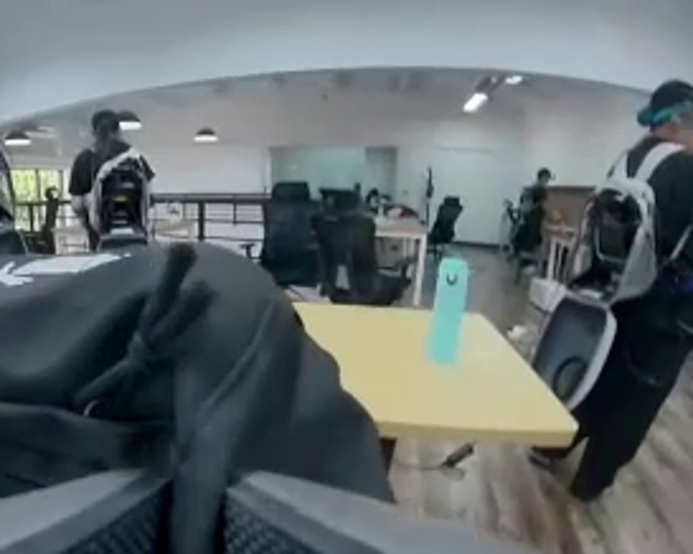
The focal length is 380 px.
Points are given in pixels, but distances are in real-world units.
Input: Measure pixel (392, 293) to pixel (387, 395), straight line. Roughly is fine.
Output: 2.1 m
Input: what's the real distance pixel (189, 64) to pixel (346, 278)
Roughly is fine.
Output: 2.6 m
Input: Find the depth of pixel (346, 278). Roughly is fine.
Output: 2.7 m
